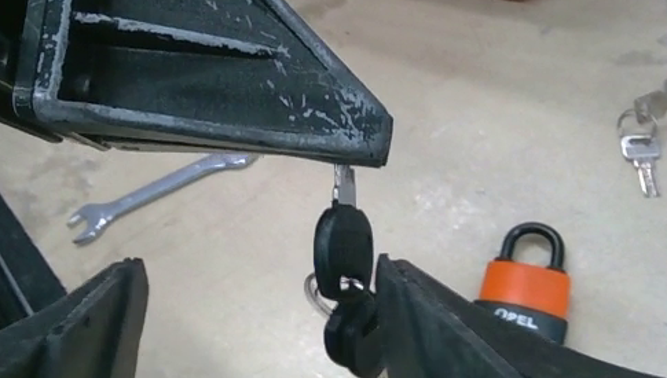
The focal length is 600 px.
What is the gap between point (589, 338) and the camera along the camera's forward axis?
320 mm

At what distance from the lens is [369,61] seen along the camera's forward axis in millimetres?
469

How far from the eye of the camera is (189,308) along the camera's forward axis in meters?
0.401

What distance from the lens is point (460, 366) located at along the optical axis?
3.39 inches

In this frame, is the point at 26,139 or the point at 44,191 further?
the point at 26,139

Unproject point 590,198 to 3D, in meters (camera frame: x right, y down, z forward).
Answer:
(0.146, 0.005, 0.358)

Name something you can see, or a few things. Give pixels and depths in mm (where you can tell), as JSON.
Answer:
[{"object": "padlock", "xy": [527, 286], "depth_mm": 319}, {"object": "key", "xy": [345, 238]}, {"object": "desk", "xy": [501, 92], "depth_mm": 416}]

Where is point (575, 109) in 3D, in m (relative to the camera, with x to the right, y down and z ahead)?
(0.151, -0.051, 0.392)

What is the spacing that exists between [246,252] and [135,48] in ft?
0.924

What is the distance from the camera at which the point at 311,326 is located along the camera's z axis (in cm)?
36.8

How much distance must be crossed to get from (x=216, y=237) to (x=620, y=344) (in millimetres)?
254

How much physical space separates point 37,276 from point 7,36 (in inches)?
15.37

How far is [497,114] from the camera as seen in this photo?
16.02 inches

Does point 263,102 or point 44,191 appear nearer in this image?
point 263,102

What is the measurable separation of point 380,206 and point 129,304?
0.289 m

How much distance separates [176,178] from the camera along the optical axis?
46.4 cm

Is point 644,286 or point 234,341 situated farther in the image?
point 234,341

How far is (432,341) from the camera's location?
98 millimetres
